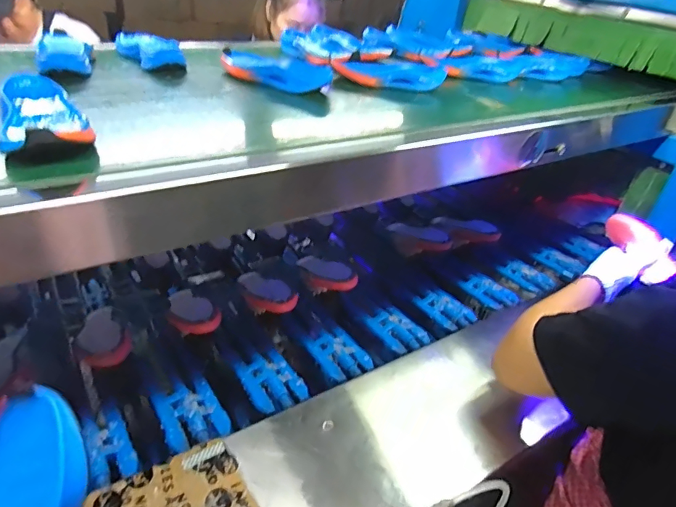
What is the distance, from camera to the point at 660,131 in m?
1.118

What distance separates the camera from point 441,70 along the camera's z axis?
0.914 metres

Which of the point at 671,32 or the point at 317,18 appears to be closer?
the point at 671,32

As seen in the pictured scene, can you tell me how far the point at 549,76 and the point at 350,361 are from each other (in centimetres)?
83.3

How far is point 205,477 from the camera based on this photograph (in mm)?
604

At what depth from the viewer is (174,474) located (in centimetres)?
60.2

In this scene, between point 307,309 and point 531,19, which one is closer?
point 307,309

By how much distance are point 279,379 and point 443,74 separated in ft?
2.139

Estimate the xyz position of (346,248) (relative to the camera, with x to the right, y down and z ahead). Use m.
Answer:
(0.024, -0.014, 1.291)

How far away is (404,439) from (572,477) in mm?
274

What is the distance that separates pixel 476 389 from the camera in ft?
2.494

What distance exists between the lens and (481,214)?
1.513m

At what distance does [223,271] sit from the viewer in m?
1.032

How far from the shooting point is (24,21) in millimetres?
1121

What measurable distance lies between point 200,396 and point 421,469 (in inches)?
14.49

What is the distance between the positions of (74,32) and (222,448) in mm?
1220

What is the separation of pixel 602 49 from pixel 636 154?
288mm

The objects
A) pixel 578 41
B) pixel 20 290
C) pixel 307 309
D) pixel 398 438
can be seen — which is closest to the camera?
pixel 398 438

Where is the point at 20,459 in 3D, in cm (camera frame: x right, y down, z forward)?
(-23.9, 15.5, 34.4)

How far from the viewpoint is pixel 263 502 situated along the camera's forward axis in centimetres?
59.1

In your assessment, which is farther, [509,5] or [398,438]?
[509,5]

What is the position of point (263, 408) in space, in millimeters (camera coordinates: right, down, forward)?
(-120, 250, 744)

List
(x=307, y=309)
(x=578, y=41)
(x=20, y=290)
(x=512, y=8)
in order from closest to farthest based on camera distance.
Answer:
(x=20, y=290) → (x=307, y=309) → (x=578, y=41) → (x=512, y=8)
